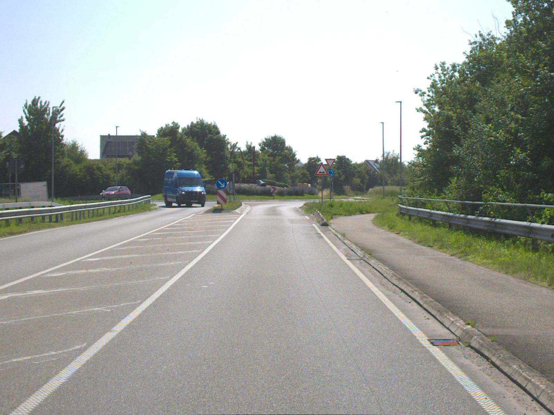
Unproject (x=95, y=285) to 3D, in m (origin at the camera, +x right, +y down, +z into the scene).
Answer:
(-2.79, 1.20, 18.24)

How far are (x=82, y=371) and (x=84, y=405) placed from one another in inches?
58.5

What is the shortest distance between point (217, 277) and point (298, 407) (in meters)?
12.0

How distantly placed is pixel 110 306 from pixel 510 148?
60.7 ft

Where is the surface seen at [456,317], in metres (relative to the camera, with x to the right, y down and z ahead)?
(2.03, 1.24, 13.40)

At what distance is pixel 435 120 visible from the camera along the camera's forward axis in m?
47.9

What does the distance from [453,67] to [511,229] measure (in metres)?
26.4

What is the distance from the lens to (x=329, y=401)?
8563 millimetres

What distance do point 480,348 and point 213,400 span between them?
3593 millimetres

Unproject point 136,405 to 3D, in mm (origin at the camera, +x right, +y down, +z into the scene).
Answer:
(-989, 1385, 8346)

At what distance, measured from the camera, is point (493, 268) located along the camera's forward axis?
2198 cm

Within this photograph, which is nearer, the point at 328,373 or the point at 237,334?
the point at 328,373

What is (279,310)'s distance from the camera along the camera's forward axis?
14967 millimetres

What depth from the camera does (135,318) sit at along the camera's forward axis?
547 inches

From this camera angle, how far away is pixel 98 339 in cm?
1189

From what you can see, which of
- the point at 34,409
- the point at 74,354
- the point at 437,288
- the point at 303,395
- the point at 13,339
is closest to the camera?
the point at 34,409

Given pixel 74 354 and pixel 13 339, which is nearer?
pixel 74 354

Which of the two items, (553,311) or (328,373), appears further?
(553,311)

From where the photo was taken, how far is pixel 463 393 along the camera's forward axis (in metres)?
9.01

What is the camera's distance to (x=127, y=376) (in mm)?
9583

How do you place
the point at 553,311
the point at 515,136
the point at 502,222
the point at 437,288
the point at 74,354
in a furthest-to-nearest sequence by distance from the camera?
the point at 515,136 → the point at 502,222 → the point at 437,288 → the point at 553,311 → the point at 74,354

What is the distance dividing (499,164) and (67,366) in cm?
2476

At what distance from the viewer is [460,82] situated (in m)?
51.0
